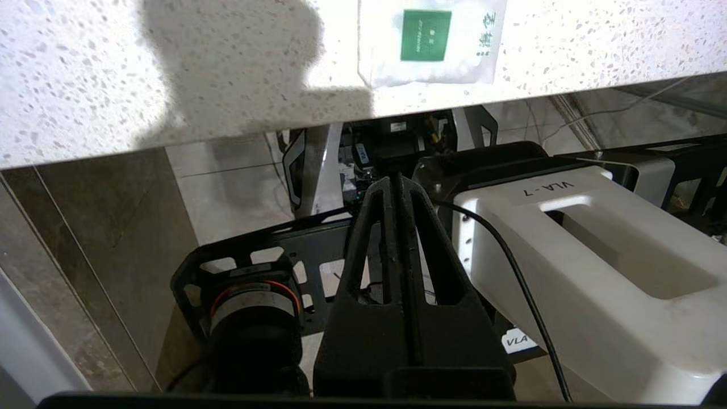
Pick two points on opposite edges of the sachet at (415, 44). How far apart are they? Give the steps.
True size ≈ 9.3 cm
Edges: (359, 44), (499, 44)
Size in pixels = 499 - 359 = 140 px
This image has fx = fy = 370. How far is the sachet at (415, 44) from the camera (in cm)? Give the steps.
Distance = focal length * true size / size in pixels = 370 * 9.3 / 140 = 24.6 cm
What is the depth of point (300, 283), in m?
0.406
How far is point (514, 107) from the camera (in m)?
1.339
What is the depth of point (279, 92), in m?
0.237
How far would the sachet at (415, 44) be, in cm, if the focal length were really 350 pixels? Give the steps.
Distance = focal length * true size / size in pixels = 350 * 9.3 / 140 = 23.3 cm
